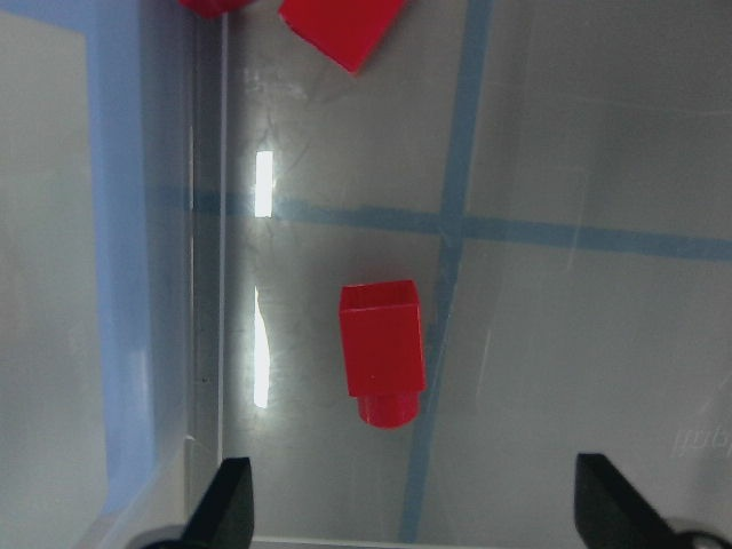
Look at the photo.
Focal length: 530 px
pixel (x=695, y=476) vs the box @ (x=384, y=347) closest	The box @ (x=384, y=347).
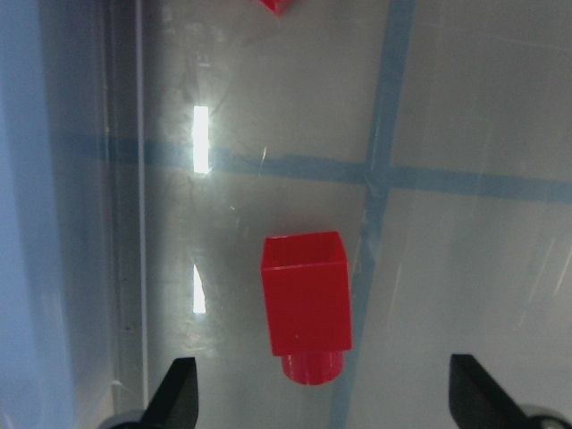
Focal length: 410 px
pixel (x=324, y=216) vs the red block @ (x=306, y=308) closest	The red block @ (x=306, y=308).
